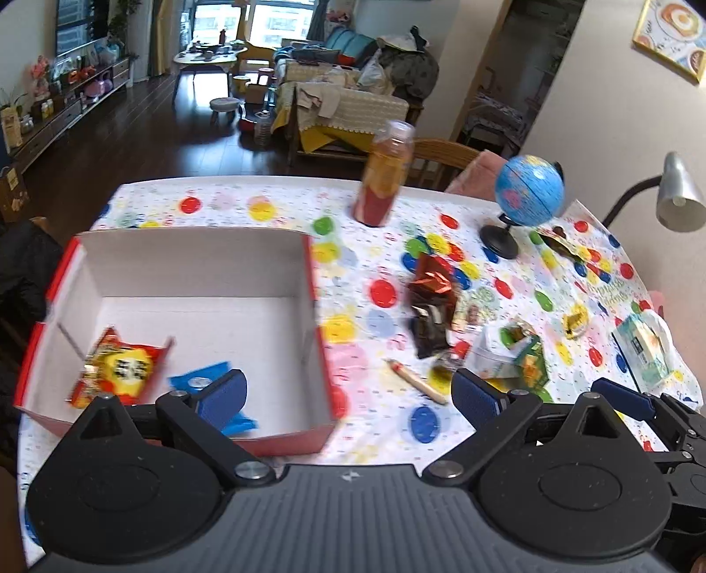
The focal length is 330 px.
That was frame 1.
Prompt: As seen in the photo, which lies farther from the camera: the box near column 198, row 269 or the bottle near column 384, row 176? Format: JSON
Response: {"answer": "bottle"}

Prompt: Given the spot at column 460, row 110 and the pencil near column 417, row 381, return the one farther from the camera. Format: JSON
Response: {"answer": "spot at column 460, row 110"}

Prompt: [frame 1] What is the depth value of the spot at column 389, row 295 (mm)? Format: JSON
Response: {"answer_mm": 468}

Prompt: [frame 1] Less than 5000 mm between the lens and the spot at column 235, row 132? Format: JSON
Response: {"answer": true}

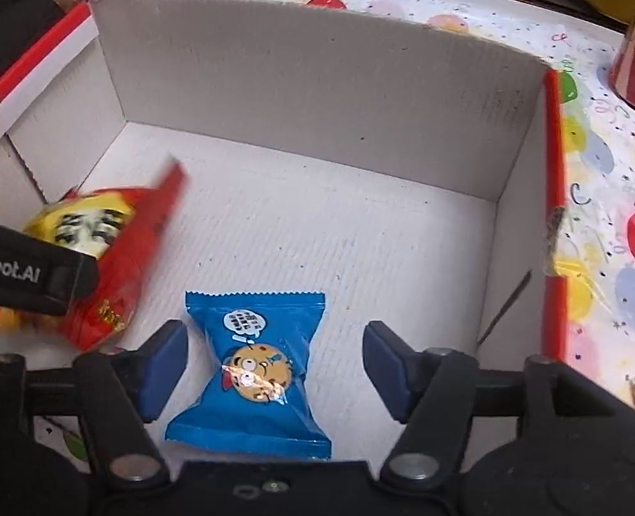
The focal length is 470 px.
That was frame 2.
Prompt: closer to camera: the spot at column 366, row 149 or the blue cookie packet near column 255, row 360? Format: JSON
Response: {"answer": "blue cookie packet near column 255, row 360"}

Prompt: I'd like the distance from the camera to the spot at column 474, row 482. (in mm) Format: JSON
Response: {"answer_mm": 55}

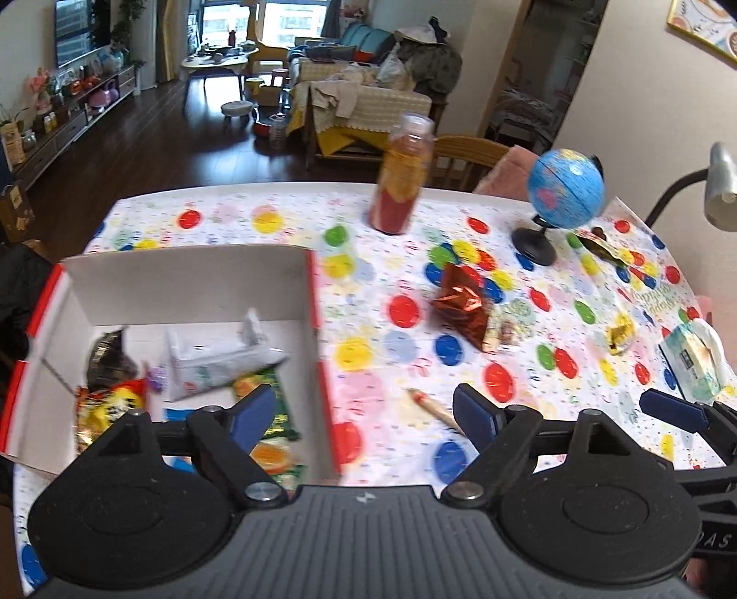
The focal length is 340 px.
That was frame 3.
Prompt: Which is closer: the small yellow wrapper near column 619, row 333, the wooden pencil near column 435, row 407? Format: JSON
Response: {"answer": "wooden pencil"}

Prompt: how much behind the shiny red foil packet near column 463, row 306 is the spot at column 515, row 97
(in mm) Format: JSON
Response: {"answer_mm": 2471}

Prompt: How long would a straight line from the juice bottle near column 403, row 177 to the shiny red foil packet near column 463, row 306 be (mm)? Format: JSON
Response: {"answer_mm": 200}

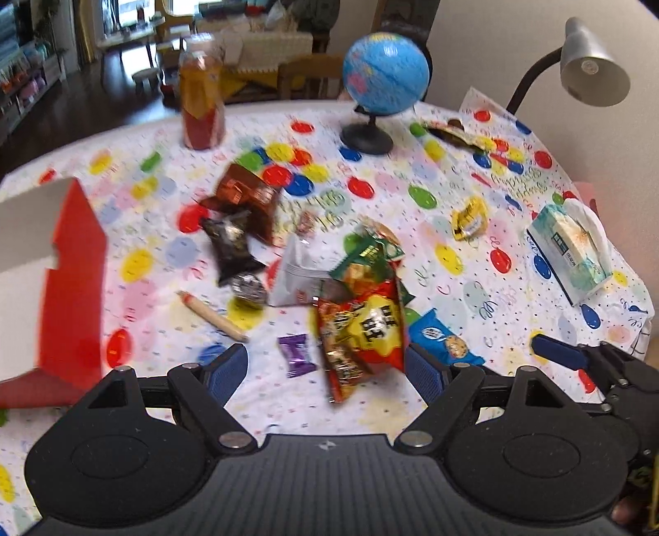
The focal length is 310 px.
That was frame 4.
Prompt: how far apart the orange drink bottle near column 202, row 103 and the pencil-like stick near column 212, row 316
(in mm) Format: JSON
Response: {"answer_mm": 307}

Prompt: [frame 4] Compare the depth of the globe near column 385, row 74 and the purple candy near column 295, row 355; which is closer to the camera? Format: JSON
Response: {"answer": "purple candy"}

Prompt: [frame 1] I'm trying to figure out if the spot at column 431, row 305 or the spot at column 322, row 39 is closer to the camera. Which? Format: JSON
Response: {"answer": "spot at column 431, row 305"}

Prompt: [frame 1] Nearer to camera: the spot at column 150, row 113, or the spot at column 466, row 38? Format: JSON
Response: {"answer": "spot at column 466, row 38"}

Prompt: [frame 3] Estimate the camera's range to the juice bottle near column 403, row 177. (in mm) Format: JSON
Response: {"answer_mm": 454}

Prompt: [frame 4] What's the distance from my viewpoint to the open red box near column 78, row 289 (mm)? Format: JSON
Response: {"answer_mm": 222}

